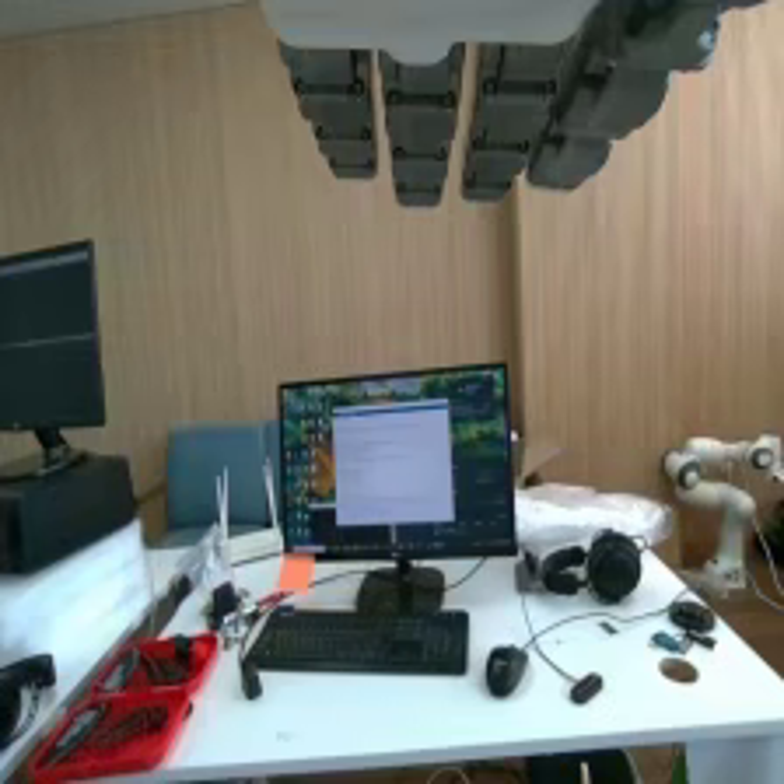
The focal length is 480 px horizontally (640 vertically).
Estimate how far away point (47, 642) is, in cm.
102.9
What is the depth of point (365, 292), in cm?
268.2
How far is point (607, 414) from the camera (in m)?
2.581
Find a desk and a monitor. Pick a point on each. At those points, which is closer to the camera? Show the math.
Desk: pixel (551, 719), depth ≈ 76.5 cm
Monitor: pixel (397, 463), depth ≈ 110.4 cm
Comparison: 76.5 < 110.4
Answer: desk
